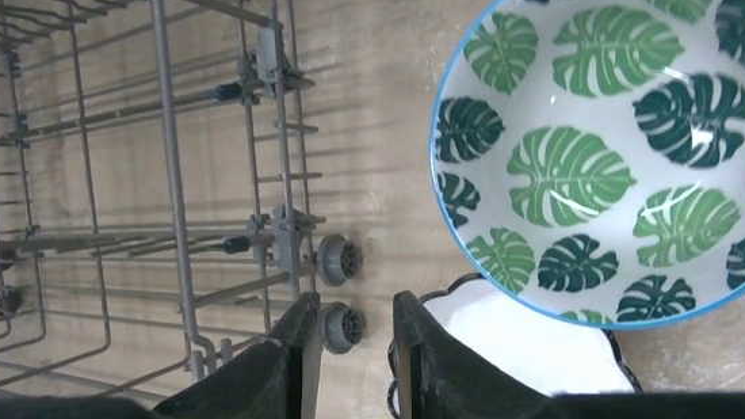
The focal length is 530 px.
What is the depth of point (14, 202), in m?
0.597
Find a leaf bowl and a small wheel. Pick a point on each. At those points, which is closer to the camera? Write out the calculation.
Leaf bowl: at (608, 137), depth ≈ 20.9 cm
Small wheel: at (340, 256), depth ≈ 35.3 cm
Compare the depths: 20.9 < 35.3
Closer to the camera: leaf bowl
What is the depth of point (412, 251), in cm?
35.8
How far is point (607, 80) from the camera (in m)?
0.206
